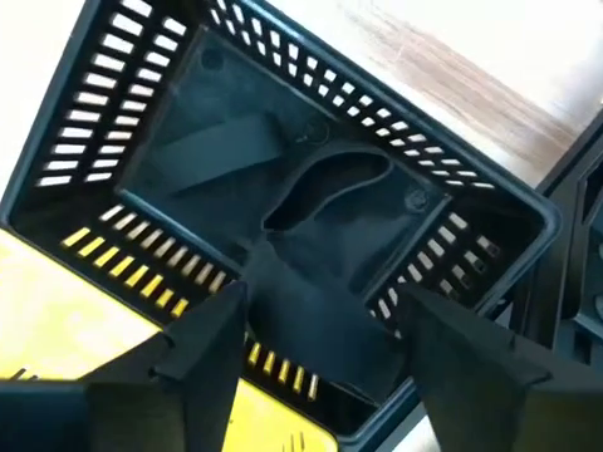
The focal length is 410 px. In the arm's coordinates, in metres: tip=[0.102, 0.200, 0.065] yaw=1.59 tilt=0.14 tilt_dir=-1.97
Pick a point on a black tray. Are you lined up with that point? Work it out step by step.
Black tray: at (122, 139)
Spot straight below the gripper: (330, 220)
Gap right in the picture ≈ -0.087 m
Gap up in the picture ≈ 0.035 m
Picture right, in the arm's axes = (cos(yaw), sin(yaw)) = (cos(1.59), sin(1.59)) = (-0.019, 1.000)
Picture up, in the arm's axes = (-sin(yaw), cos(yaw)) = (-1.000, -0.019)
Move = gap right · picture right + gap up · picture up = -0.087 · (-0.019, 1.000) + 0.035 · (-1.000, -0.019) = (-0.033, -0.088) m
Goal = tip + move = (0.102, 0.200) + (-0.033, -0.088) = (0.069, 0.112) m
Length of the move = √((-0.033)² + (-0.088)²) = 0.094 m
Lined up (within 0.02 m)? 0.094 ≥ 0.02, so no
